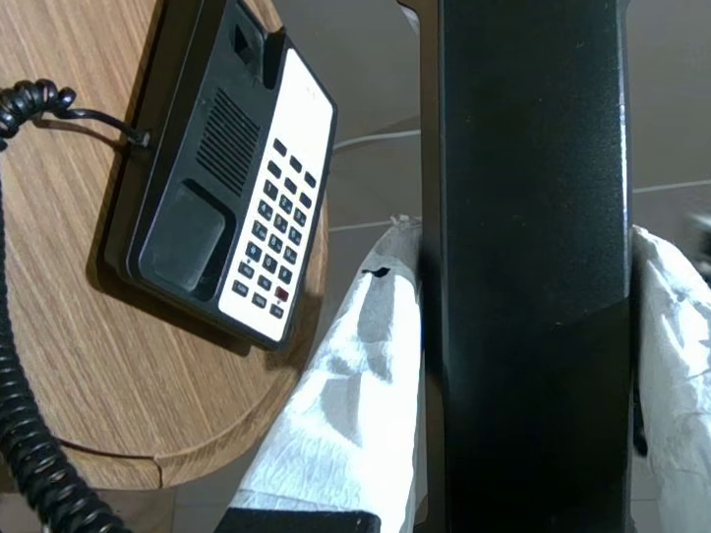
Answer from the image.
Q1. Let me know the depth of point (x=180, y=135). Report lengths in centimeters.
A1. It's about 37.8 cm away.

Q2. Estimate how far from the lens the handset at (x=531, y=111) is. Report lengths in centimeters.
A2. Approximately 11.2 cm.

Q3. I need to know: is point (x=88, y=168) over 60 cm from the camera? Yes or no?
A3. no

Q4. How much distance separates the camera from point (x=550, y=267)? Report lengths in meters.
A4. That's 0.111 m.

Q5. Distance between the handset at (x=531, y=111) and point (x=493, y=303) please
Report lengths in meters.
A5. My estimate is 0.035 m.

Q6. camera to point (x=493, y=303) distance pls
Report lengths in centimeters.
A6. It's roughly 11.3 cm from the lens.

